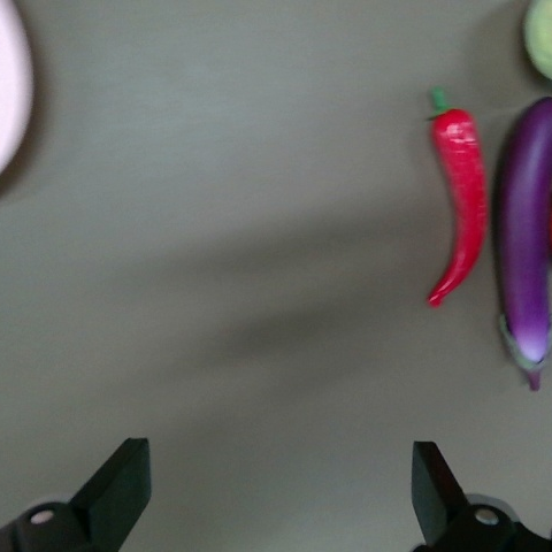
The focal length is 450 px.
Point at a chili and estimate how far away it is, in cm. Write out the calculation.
Pixel: (461, 207)
Edges: (457, 287), (458, 108)
Apparent size = sqrt((458 - 457)^2 + (287 - 108)^2) = 179 px
Actual size: about 14.4 cm
Distance from the camera = focal length * actual size / apparent size = 450 * 14.4 / 179 = 36.2 cm
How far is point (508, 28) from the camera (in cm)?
34.7
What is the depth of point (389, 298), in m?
0.38
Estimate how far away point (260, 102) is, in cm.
32.9
